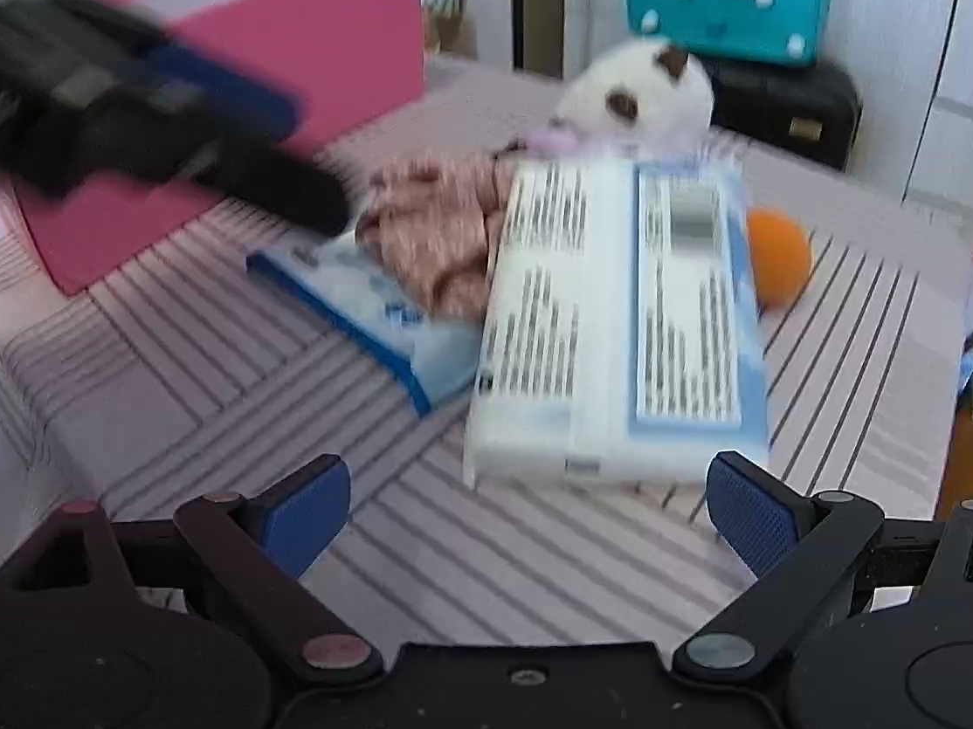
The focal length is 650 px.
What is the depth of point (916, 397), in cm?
23.1
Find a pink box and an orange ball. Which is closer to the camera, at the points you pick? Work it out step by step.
Pink box: at (325, 21), depth ≈ 33.9 cm
Orange ball: at (781, 253), depth ≈ 25.4 cm
Compare the depths: 25.4 < 33.9
Closer to the camera: orange ball
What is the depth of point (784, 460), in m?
0.210
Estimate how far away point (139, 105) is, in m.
0.092
